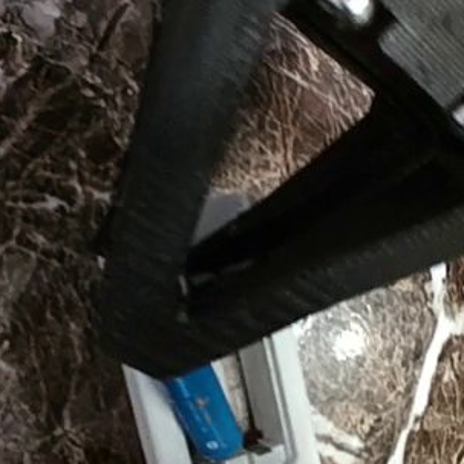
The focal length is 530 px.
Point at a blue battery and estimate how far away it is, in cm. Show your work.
Pixel: (202, 408)
Opposite edges: (182, 425), (230, 404)
Span in pixels = sqrt((230 - 182)^2 + (425 - 404)^2) = 52 px
Real span: about 1.0 cm
Distance from the camera = focal length * real span / span in pixels = 530 * 1.0 / 52 = 10.2 cm
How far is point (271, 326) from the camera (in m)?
0.079
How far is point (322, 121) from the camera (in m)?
0.145
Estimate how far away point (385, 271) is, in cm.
7.1
